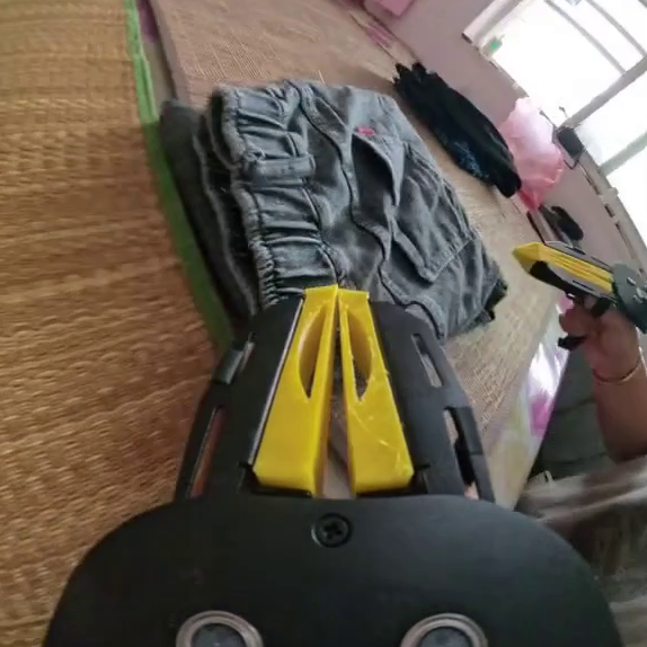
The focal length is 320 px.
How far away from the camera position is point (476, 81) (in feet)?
5.302

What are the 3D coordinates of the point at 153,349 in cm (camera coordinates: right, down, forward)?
(-12.5, 2.2, 21.7)

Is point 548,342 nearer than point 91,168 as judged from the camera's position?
No

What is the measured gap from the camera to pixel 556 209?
1521mm

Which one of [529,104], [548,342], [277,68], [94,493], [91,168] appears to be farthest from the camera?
[529,104]

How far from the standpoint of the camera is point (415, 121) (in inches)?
30.33

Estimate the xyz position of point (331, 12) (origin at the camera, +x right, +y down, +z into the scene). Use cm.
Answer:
(1.5, -147.7, 105.8)

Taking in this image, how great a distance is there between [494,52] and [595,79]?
0.768m

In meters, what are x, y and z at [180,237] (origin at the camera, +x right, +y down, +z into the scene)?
(-0.128, -0.074, 0.260)

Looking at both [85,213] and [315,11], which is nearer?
[85,213]

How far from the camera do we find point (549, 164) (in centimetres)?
124.5

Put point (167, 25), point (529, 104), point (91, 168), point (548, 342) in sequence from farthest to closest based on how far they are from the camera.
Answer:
point (529, 104) → point (548, 342) → point (167, 25) → point (91, 168)

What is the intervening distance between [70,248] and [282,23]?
90.2 centimetres

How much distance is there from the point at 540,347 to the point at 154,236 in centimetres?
77.1

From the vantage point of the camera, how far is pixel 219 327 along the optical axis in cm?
25.4

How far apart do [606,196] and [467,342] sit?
6.579 ft

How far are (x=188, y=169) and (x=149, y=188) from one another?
43mm

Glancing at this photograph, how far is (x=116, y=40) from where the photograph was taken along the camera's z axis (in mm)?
272

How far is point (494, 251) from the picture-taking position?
680 millimetres

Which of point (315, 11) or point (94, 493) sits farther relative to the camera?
point (315, 11)

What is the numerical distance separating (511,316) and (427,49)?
2309 millimetres

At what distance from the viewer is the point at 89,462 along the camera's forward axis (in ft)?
0.533

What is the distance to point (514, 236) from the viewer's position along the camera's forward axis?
0.864m
